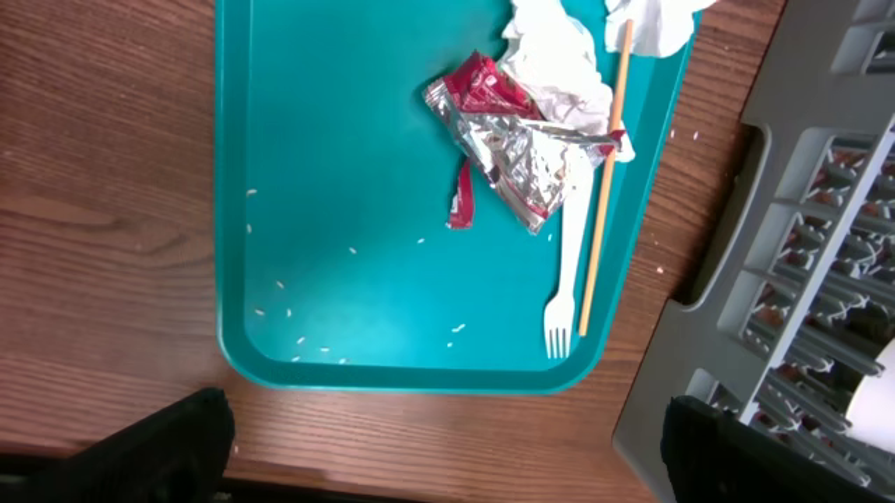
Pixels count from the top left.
Determine how far the end effector tips are from the foil wrapper.
=> It measures 9.1 inches.
